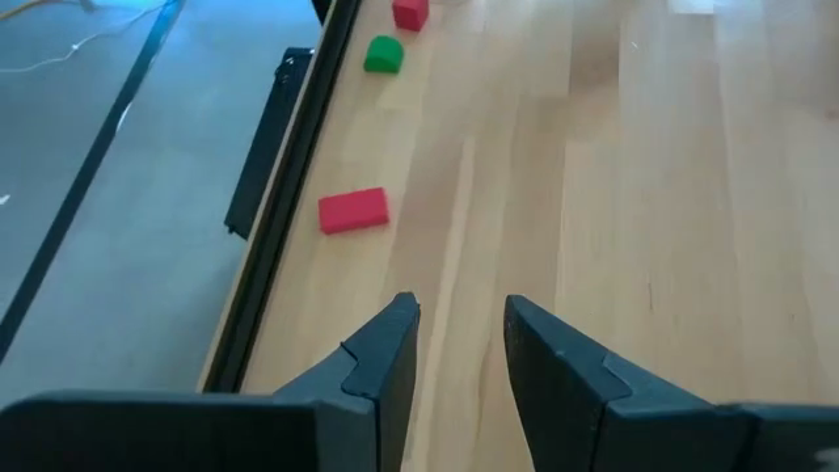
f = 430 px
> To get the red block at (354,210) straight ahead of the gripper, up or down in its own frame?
down
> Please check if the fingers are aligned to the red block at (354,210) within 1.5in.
no
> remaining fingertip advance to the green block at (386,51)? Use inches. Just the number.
15.2
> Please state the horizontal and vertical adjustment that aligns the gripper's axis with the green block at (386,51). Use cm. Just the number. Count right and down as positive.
(-5.1, -9.1)
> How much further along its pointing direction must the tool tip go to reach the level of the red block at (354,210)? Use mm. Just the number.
269
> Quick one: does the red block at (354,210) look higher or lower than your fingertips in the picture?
higher
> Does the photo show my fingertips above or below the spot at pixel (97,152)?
below
